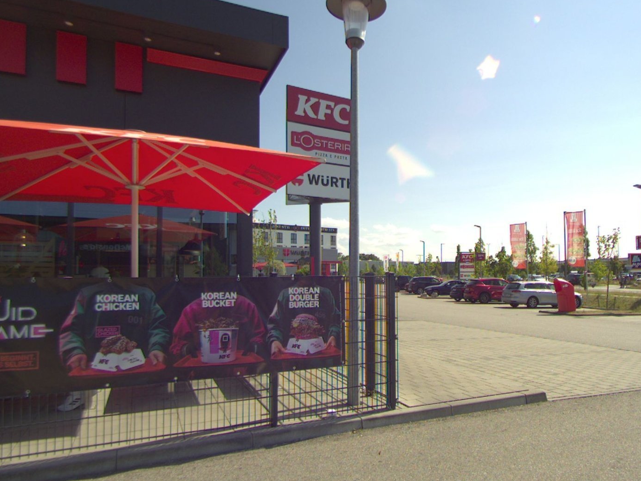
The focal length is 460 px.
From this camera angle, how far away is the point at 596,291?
3489 centimetres

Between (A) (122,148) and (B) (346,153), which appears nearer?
(B) (346,153)

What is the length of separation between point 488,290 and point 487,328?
18.0 meters

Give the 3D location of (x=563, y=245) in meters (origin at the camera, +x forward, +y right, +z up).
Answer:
(33.78, 18.59, -0.40)

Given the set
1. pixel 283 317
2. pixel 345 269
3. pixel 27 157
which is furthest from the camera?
pixel 27 157

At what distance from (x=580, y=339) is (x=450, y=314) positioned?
717cm

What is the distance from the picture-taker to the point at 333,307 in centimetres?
417

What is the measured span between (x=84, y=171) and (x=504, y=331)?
975cm

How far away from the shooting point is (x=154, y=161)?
282 inches

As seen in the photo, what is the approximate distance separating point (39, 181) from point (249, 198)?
314 centimetres

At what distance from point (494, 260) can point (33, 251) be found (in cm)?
3824

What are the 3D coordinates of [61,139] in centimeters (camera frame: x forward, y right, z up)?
(599, -322, 121)

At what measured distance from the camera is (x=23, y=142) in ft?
19.1

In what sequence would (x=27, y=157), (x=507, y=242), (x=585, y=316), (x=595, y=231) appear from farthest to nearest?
1. (x=507, y=242)
2. (x=595, y=231)
3. (x=585, y=316)
4. (x=27, y=157)

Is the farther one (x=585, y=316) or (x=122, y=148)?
(x=585, y=316)

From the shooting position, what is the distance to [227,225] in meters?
62.2

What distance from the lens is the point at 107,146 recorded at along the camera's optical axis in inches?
263

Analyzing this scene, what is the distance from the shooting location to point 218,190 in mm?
8152

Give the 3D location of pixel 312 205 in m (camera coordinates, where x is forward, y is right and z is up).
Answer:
(47.77, -0.78, 3.45)

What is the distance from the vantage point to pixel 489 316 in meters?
16.1

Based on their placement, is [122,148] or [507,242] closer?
[122,148]

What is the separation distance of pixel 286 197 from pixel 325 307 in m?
47.3

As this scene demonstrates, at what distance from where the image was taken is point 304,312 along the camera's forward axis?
4.07m
